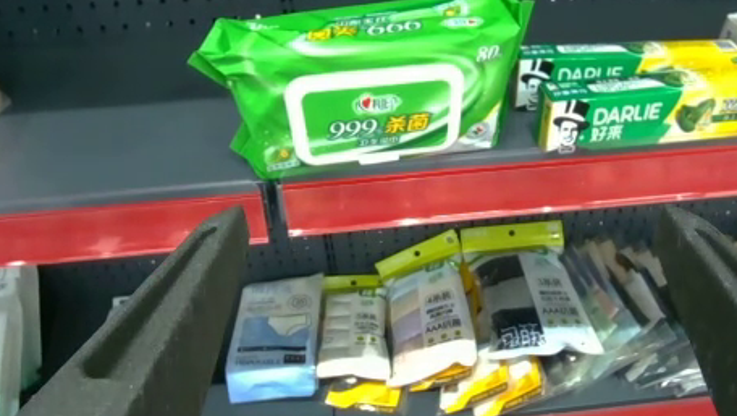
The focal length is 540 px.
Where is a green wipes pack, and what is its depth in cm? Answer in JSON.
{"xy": [367, 83], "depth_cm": 32.4}
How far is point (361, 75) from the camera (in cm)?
32.1
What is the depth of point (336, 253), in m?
0.833
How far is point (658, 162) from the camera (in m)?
0.406
